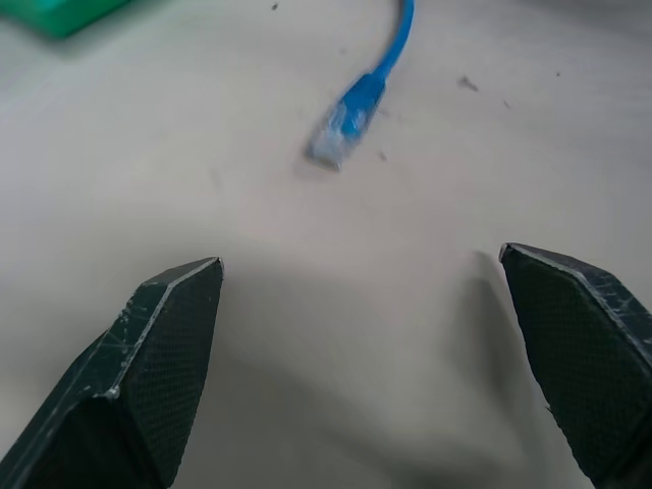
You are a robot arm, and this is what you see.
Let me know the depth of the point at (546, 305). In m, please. 0.081m
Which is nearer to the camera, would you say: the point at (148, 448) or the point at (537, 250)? the point at (148, 448)
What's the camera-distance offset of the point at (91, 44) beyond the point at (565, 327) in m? 0.076m
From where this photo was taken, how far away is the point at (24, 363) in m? 0.083m
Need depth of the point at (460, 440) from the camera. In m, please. 0.085m
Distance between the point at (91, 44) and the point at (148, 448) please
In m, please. 0.152m
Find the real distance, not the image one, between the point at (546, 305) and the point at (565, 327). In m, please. 0.007m
